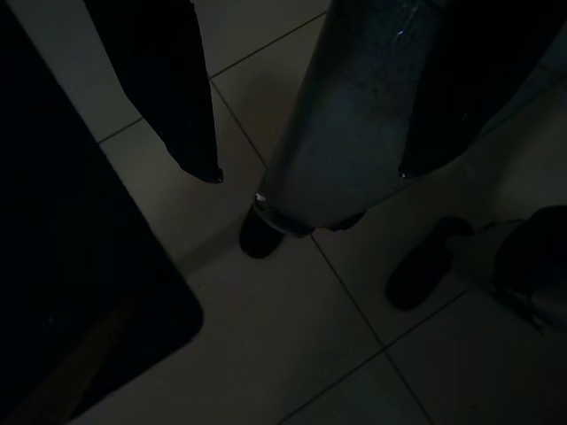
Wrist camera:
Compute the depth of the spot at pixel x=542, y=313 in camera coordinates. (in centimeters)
29.4 centimeters
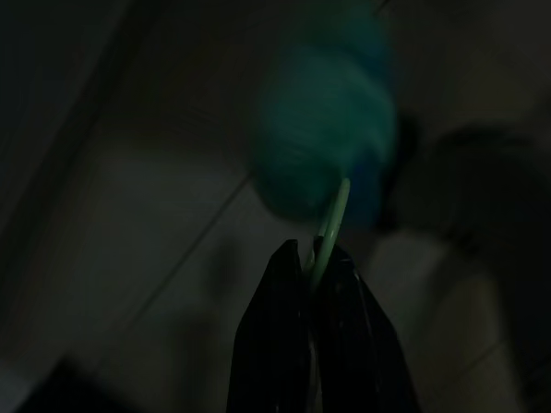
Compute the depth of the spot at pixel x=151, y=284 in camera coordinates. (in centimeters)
76.4 centimeters
